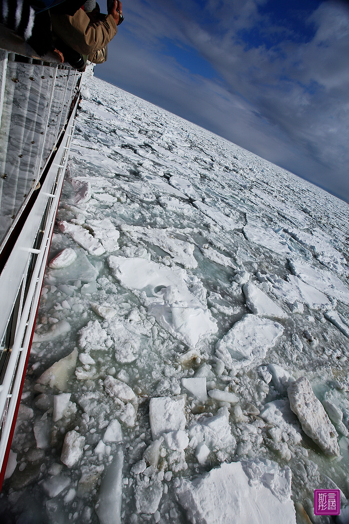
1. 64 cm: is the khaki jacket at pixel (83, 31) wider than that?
No
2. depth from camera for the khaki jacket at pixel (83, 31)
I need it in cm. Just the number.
299.8
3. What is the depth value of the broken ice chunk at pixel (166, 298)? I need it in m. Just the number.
4.453
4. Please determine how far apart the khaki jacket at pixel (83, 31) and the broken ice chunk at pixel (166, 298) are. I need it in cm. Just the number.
360.8
